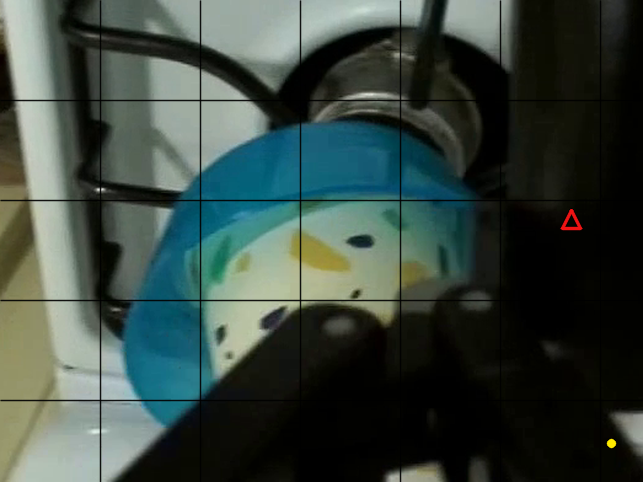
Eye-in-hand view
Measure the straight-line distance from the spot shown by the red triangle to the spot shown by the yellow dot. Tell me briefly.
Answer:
Looks like 5.9 centimetres.
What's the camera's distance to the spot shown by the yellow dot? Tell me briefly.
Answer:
Maybe 8.9 centimetres.
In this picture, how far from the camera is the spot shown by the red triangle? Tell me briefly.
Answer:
It's roughly 14.2 centimetres from the lens.
